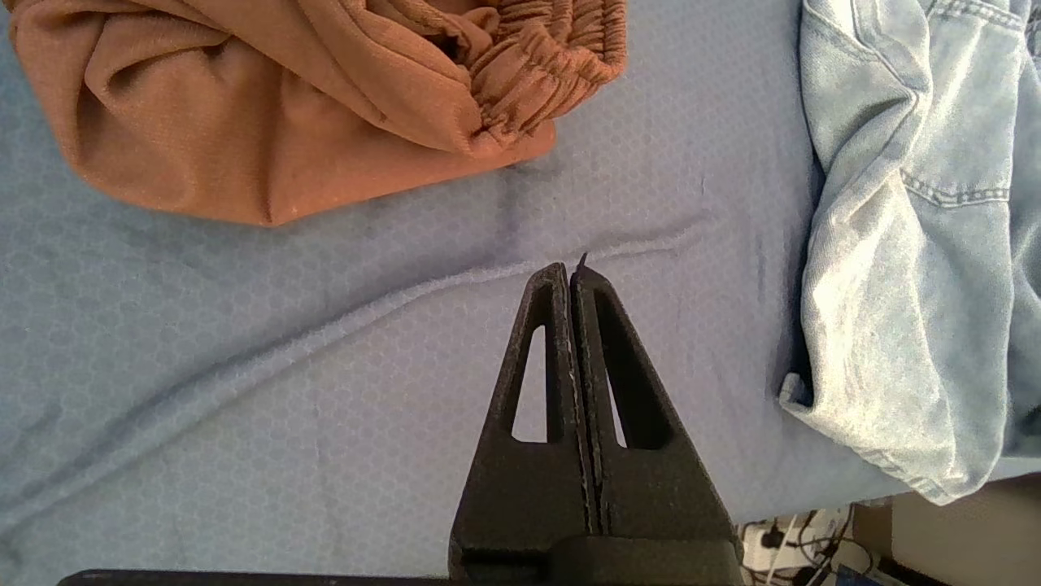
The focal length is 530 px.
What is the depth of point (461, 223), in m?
0.27
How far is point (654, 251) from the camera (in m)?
0.32
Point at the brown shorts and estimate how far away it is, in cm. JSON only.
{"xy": [284, 106], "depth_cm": 20.8}
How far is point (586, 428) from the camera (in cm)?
8.5
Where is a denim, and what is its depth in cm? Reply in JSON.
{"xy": [895, 244], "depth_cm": 37.7}
